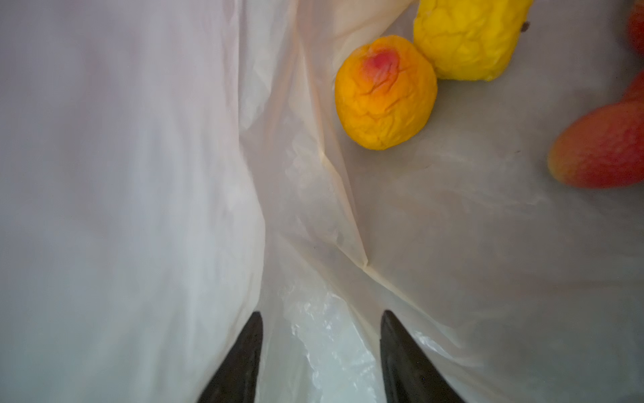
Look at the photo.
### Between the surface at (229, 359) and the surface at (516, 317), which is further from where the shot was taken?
The surface at (516, 317).

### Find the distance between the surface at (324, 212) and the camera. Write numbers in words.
Twenty centimetres.

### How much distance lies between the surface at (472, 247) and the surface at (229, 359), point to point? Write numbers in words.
Fourteen centimetres.

